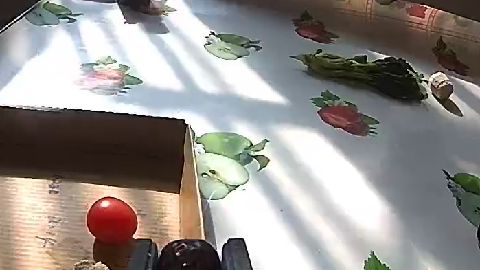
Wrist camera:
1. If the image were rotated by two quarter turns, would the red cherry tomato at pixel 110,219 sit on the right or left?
right
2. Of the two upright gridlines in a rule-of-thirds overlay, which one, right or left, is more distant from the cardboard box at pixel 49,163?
right
